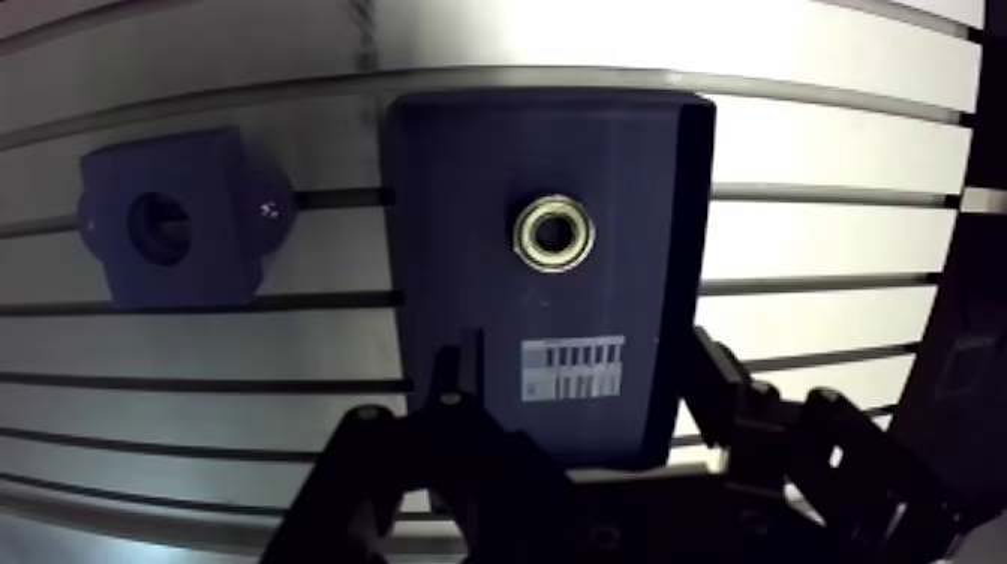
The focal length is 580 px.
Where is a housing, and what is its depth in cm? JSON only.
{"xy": [167, 225], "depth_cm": 23.9}
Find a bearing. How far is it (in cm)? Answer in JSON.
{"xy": [556, 234], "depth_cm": 24.7}
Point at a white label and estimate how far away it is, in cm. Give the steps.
Location: (571, 368)
Edge pixels: (520, 371), (622, 366)
Size in pixels = √((622 - 520)² + (371 - 366)²) = 102 px
Physical size ≈ 5.1 cm
Depth = focal length × physical size / size in pixels = 580 × 5.1 / 102 = 29.0 cm
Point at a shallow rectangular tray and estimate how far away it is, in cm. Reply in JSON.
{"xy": [450, 225], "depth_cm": 24.6}
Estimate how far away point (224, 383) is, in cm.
29.2
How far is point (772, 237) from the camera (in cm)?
26.0
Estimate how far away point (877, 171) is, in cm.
24.4
